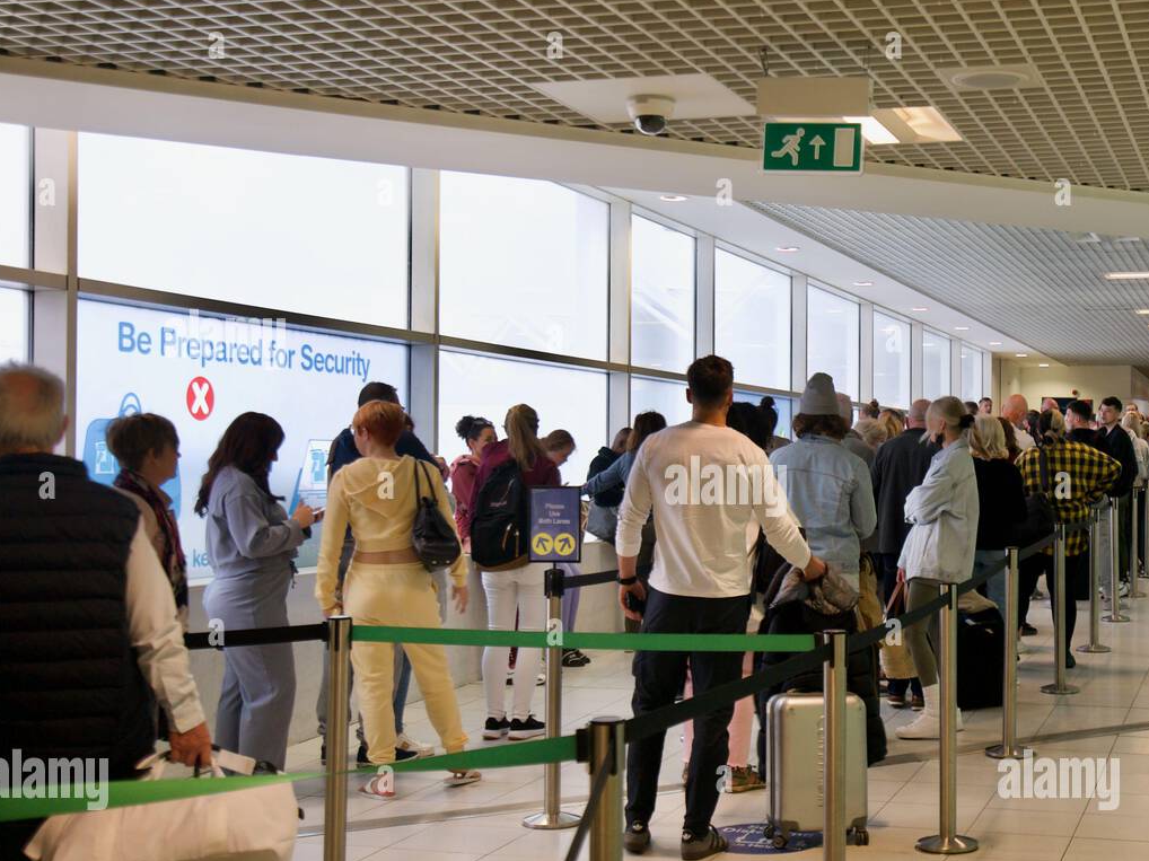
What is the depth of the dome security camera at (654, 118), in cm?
605.9
